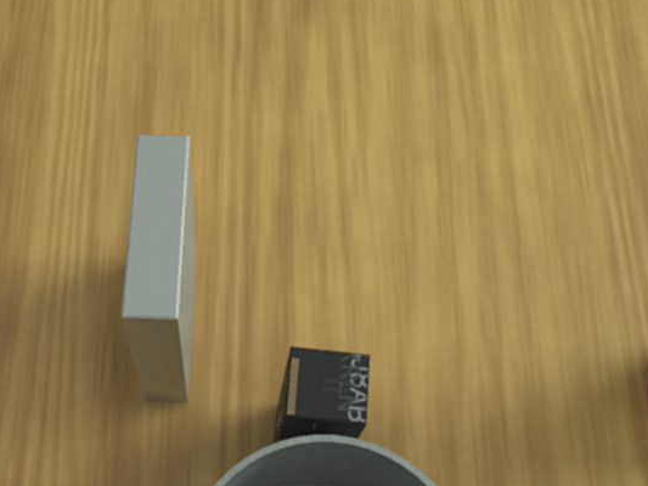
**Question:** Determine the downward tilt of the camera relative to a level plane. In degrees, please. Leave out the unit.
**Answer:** 65

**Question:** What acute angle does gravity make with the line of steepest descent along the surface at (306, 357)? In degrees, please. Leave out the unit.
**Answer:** 90

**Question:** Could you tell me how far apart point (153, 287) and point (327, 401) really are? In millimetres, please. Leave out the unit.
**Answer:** 76

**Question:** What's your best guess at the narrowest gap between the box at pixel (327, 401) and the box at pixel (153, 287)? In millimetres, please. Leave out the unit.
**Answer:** 41

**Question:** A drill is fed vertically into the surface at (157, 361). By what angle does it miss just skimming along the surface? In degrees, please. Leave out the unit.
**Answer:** 0

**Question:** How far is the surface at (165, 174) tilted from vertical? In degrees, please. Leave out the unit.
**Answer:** 90

